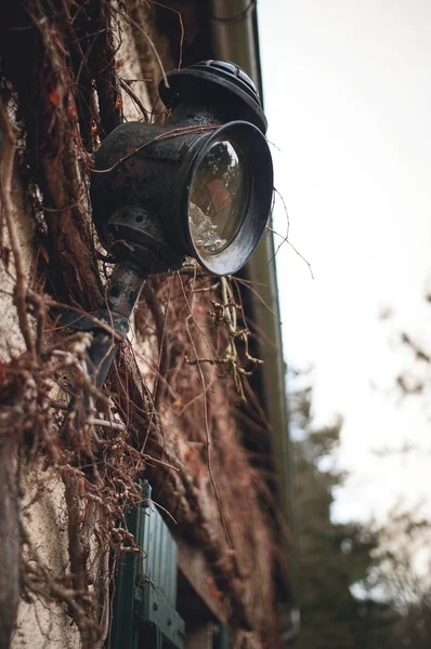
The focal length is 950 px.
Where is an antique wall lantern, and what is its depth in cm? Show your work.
Position in the image: (182, 187)
Endpoints: (94, 379), (240, 70)
Apparent size = sqrt((240 - 94)^2 + (379 - 70)^2) = 342 px
Actual size: about 37.4 cm
Distance from the camera = focal length * actual size / apparent size = 950 * 37.4 / 342 = 103.9 cm
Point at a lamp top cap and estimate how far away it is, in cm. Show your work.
Position in the image: (216, 78)
Endpoints: (168, 73), (259, 97)
Apparent size = sqrt((259 - 168)^2 + (97 - 73)^2) = 94 px
Actual size: about 10.7 cm
Distance from the camera = focal length * actual size / apparent size = 950 * 10.7 / 94 = 108.1 cm
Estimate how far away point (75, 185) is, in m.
1.045
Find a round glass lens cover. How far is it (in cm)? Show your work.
Position in the image: (218, 198)
Endpoints: (209, 253), (227, 140)
Apparent size = sqrt((227 - 209)^2 + (253 - 140)^2) = 114 px
Actual size: about 12.9 cm
Distance from the camera = focal length * actual size / apparent size = 950 * 12.9 / 114 = 107.5 cm
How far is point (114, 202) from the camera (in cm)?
103.0
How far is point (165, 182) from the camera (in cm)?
100.4
